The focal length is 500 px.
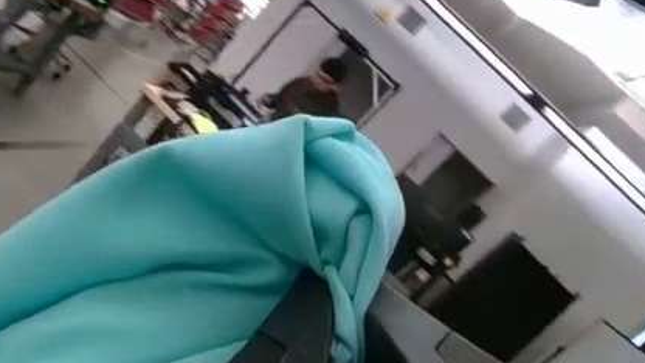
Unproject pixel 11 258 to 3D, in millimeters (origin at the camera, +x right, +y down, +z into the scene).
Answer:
(-69, 17, 106)

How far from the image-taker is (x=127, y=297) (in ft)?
0.36

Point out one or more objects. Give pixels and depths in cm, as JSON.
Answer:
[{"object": "teal garment", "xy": [327, 224], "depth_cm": 11.1}]

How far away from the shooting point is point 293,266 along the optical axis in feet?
0.39

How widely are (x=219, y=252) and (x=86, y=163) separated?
128.92 inches

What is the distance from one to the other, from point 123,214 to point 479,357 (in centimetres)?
8.2

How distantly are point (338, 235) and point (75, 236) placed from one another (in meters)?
0.06

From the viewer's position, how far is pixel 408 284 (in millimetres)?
2771

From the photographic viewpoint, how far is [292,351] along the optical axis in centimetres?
6.7

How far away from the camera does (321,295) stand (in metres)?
0.09

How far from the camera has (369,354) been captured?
8.0 cm

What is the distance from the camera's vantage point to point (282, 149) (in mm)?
116

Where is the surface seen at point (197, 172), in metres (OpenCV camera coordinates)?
(-0.029, -0.002, 0.114)

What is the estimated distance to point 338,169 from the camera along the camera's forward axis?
122 millimetres
